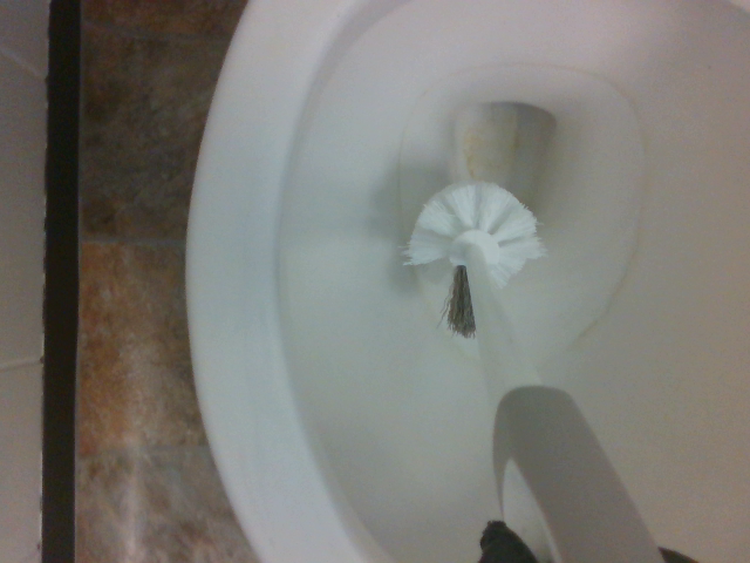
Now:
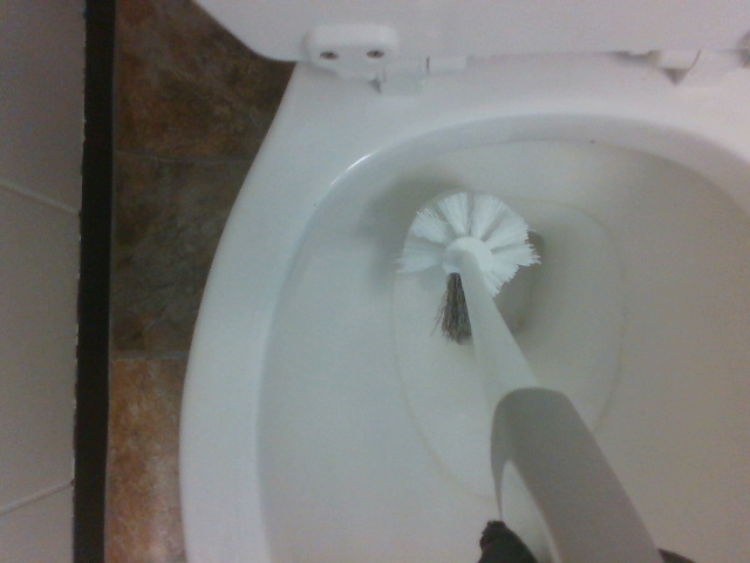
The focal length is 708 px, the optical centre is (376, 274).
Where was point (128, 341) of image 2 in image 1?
[98, 224]
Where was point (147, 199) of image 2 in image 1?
[118, 75]
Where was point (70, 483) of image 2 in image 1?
[40, 360]
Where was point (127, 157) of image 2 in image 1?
[96, 29]
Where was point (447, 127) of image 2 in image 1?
out of view
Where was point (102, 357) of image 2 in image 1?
[71, 238]
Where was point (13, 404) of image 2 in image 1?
out of view
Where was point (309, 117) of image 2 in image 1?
out of view
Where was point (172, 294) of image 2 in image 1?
[146, 177]
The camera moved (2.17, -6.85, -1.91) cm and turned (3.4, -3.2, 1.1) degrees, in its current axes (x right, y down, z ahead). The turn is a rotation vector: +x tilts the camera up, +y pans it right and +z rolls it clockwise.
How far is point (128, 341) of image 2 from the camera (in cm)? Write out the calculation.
Match in image 1: (98, 224)
Lens distortion: small
Corrected for the turn = (98, 224) rotated by (-3.4, 3.2, -1.1) degrees = (143, 272)
Shift in y = 272 − 341 = -69 px
Pixels from centre = 272 − 274 = -2 px
Depth = (focal length × move down − pixels from centre × move ahead) ÷ shift = (708 × (-6.85) − (-2) × (-1.91)) ÷ (-69) = (-4849.8 − 3.82) ÷ (-69) = -4853.62 ÷ (-69) = 70.3 cm
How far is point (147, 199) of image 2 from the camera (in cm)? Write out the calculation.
Match in image 1: (118, 75)
Lens distortion: small
Corrected for the turn = (118, 75) rotated by (-3.4, 3.2, -1.1) degrees = (162, 127)
Shift in y = 127 − 199 = -72 px
Pixels from centre = 127 − 274 = -147 px
Depth = (focal length × move down − pixels from centre × move ahead) ÷ shift = (708 × (-6.85) − (-147) × (-1.91)) ÷ (-72) = (-4849.8 − 280.77) ÷ (-72) = -5130.57 ÷ (-72) = 71.3 cm
